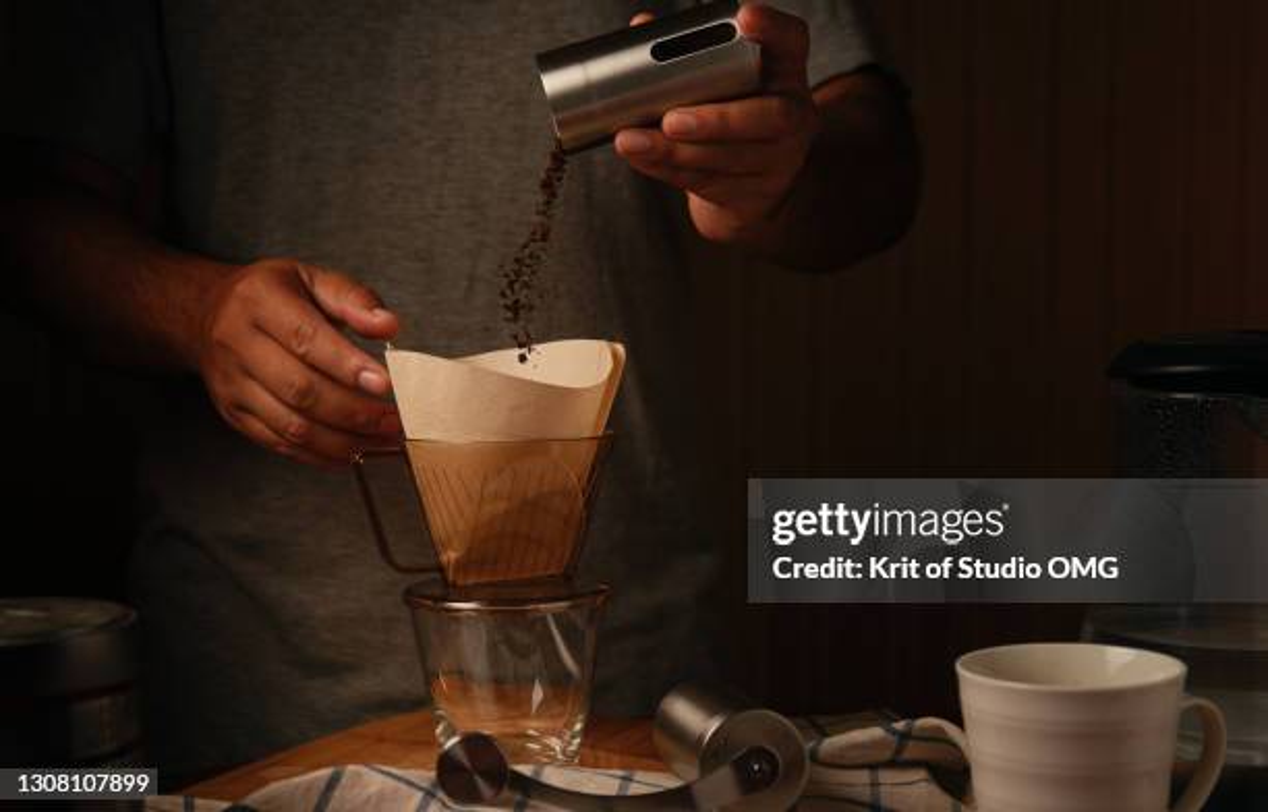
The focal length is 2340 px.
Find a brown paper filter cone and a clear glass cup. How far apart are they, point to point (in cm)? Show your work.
Brown paper filter cone: pixel (506, 452), depth ≈ 119.4 cm
Clear glass cup: pixel (510, 663), depth ≈ 120.1 cm
Gap in the image plane ≈ 10.8 cm
Depth gap = 120.1 - 119.4 = 0.7 cm
Total distance = √(gap in the image plane² + depth gap²) = √(10.8² + 0.7²) = 10.8 cm
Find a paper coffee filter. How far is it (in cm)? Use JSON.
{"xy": [508, 392], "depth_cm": 119.9}
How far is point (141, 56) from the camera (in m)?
1.54
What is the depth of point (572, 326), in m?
1.54
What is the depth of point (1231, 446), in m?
1.26
